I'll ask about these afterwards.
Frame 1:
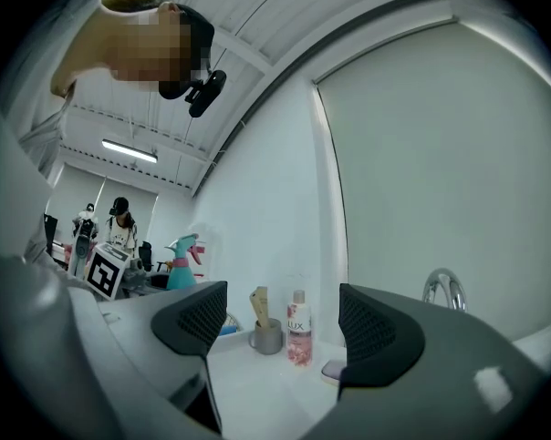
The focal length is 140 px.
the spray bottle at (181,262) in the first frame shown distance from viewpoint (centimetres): 22.8
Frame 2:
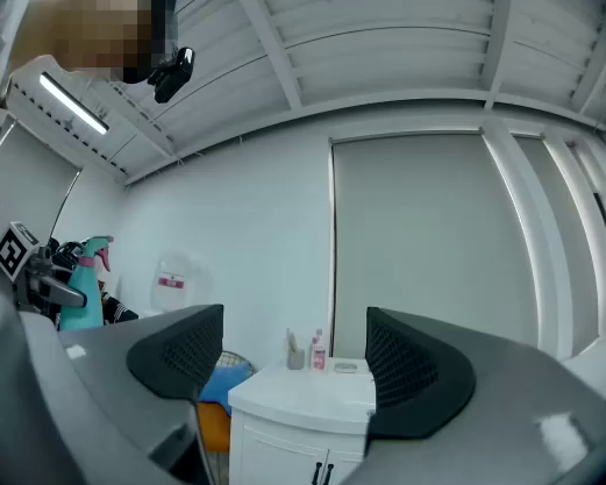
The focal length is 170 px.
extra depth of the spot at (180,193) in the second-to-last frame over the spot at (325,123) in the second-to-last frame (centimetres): 285.2
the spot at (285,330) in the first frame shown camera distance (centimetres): 36.8
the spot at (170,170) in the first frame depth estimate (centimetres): 281.2
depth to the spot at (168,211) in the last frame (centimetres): 175.8
